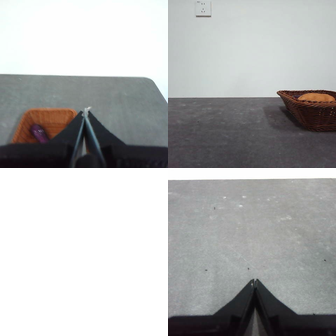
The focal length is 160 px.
Prompt: Depth of the purple eggplant @ (39, 133) from the viewer? Use cm. Round it.
Response: 52cm

Prompt: How far is the point at (108, 146) from me, looking through this camera? Use cm. Round it.
Response: 6cm

Prompt: Estimate the distance from the camera to the point at (73, 81). Use cm. Round it.
Response: 86cm

Prompt: Distance between the purple eggplant @ (39, 133) and the point at (127, 140) please
Use cm. Round it.
Response: 31cm

Prompt: Okay, the point at (79, 26) versus the point at (127, 140): which one's closer to the camera?
Response: the point at (127, 140)

